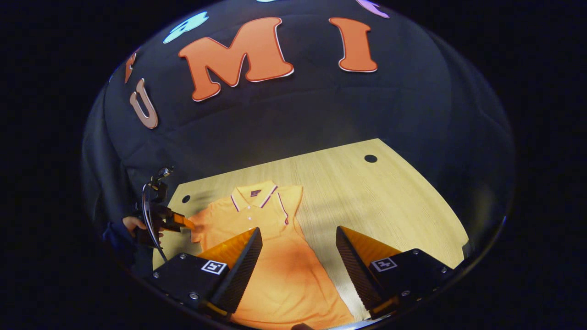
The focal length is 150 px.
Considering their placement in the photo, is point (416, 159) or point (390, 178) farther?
point (416, 159)

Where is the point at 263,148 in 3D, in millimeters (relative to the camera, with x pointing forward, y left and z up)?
(572, 125, 93)

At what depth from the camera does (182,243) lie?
32.0 centimetres

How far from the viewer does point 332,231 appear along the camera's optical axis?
0.32 metres

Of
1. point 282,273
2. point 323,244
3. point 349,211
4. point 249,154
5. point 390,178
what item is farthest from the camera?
point 249,154

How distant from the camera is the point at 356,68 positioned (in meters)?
0.35

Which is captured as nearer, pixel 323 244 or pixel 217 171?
pixel 323 244

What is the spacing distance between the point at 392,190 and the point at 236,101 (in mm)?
592

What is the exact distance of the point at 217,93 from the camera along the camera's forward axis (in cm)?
37.3

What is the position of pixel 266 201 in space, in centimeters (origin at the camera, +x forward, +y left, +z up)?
(43.6, 8.5, -11.4)

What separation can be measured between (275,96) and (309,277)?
0.57 m

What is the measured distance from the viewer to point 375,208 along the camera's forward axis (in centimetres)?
34.6

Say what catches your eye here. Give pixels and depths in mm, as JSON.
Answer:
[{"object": "orange shirt", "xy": [279, 256], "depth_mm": 282}]

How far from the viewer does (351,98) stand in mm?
446

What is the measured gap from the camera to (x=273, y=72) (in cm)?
35.2

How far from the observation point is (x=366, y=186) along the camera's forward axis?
16.38 inches

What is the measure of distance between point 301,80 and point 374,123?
0.37m

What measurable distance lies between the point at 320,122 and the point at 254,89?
27.2 cm
